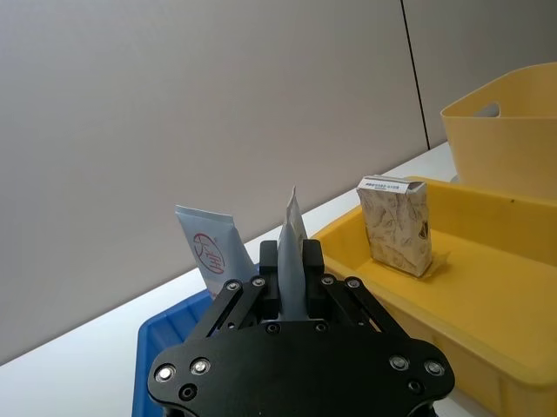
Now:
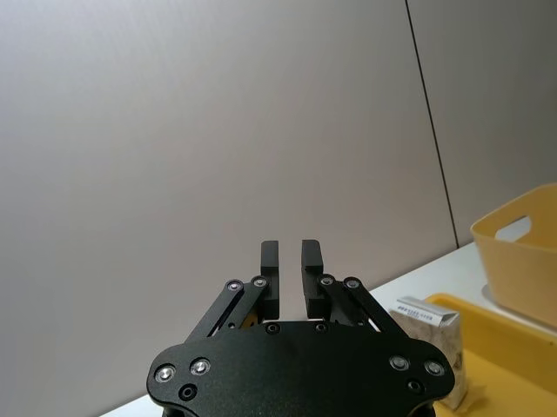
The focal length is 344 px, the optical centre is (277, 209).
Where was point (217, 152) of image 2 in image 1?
[170, 42]
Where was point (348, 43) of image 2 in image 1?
out of view
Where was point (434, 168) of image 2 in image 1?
[406, 64]
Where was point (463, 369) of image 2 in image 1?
[428, 239]
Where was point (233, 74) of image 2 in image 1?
out of view
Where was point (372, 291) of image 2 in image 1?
[344, 193]
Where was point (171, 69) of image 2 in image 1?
out of view
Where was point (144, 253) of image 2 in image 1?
[102, 156]
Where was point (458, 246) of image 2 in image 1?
[429, 147]
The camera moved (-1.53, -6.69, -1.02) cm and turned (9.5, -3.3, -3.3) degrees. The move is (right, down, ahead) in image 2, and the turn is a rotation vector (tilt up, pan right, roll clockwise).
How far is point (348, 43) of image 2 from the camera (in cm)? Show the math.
In image 1: out of view, so can't triangulate
Depth by eye ≈ 54.7 cm
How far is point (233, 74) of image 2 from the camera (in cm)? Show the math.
In image 1: out of view, so can't triangulate
Depth by eye ≈ 48.9 cm
